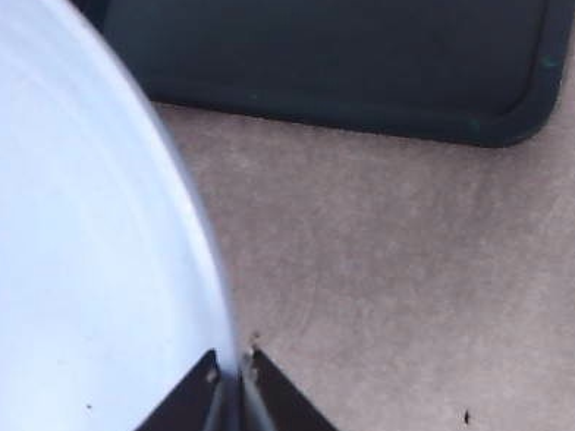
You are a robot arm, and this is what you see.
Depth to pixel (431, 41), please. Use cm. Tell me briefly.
32.9 centimeters.

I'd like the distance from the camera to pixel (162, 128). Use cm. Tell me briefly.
I'd say 12.4 centimeters.

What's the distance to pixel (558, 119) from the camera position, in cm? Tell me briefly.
It's 31.2 centimeters away.

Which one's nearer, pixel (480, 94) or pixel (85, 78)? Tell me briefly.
Pixel (85, 78) is nearer the lens.

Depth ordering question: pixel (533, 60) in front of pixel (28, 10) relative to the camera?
no

